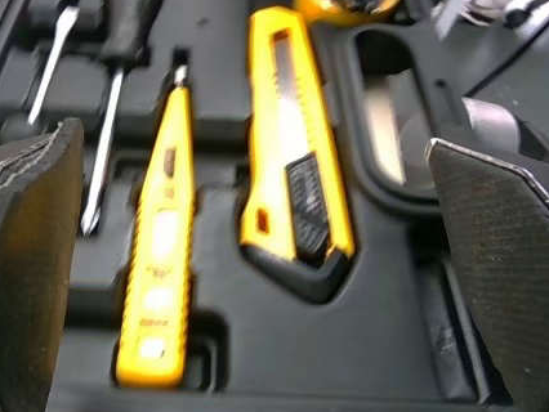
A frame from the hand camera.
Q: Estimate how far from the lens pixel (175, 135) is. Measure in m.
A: Pixel (175, 135) sits about 0.176 m away.
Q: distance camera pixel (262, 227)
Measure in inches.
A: 6.4 in.
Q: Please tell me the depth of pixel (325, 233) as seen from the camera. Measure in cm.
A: Its depth is about 15.7 cm.
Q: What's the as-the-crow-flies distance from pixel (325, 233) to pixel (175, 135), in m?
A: Around 0.063 m, point to point.
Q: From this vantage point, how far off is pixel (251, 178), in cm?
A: 17.4 cm.
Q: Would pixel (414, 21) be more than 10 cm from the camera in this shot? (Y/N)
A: Y
